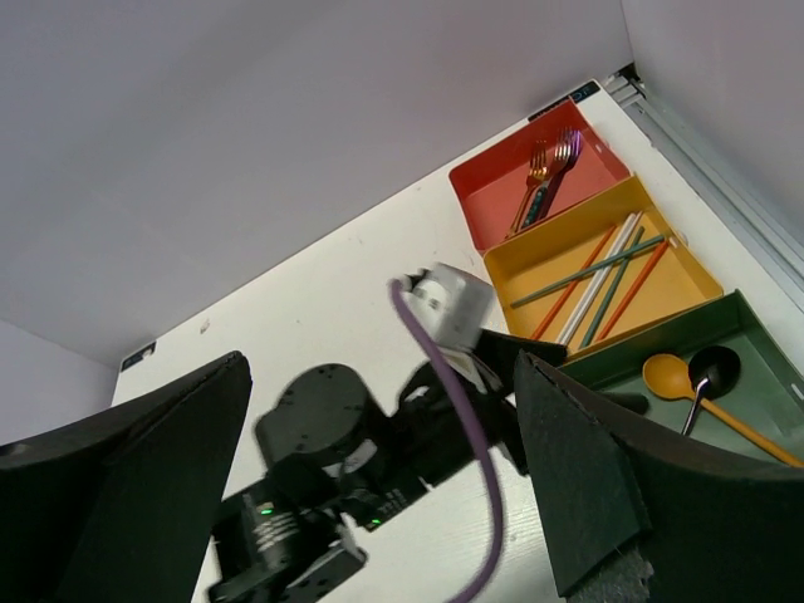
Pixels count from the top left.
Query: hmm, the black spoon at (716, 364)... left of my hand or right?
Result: right
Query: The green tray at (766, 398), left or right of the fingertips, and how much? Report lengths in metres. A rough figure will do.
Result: 0.33 metres right
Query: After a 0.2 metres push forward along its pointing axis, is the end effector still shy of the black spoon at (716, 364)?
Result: no
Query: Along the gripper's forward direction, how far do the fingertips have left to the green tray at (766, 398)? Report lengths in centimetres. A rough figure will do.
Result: 13 centimetres
